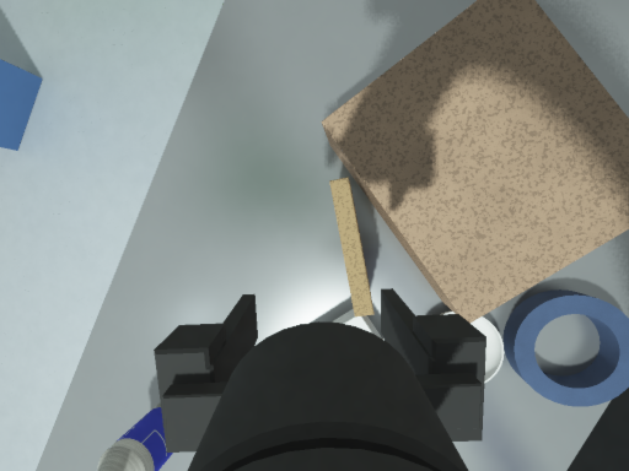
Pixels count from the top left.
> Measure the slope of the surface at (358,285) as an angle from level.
roughly 0 degrees
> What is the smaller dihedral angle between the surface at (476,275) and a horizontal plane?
roughly 0 degrees
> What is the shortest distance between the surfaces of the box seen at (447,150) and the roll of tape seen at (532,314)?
roughly 47 millimeters
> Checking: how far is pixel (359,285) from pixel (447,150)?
roughly 138 millimeters
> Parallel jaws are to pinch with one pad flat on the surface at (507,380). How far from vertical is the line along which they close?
roughly 0 degrees
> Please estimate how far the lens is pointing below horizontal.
roughly 81 degrees
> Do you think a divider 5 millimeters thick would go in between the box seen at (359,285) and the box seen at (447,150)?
yes
